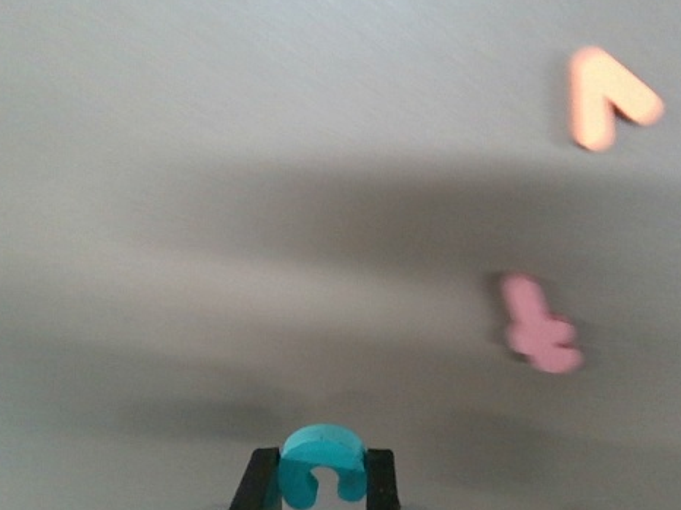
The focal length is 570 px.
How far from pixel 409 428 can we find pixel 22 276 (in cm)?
13.8

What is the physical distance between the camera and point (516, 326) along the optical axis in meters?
0.170

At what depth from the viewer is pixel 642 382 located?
0.582ft

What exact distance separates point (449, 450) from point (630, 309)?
7.5 centimetres

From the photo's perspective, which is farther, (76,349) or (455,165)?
(76,349)

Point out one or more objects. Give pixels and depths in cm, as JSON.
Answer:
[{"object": "pinkish letter", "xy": [538, 326], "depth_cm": 17.0}]

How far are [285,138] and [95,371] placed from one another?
104 mm

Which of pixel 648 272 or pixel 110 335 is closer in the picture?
pixel 648 272

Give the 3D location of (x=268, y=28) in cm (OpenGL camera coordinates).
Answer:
(-2.0, 6.3, -16.0)

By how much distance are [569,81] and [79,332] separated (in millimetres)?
172

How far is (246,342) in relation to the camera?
7.34 inches

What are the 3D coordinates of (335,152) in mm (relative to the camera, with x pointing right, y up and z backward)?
(-1, 30, -168)

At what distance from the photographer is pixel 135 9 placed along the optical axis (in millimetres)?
162

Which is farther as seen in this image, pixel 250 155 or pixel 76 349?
pixel 76 349

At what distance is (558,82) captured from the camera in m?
0.157

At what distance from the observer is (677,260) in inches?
6.54

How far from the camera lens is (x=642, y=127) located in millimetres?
157

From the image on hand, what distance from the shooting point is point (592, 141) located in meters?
0.155
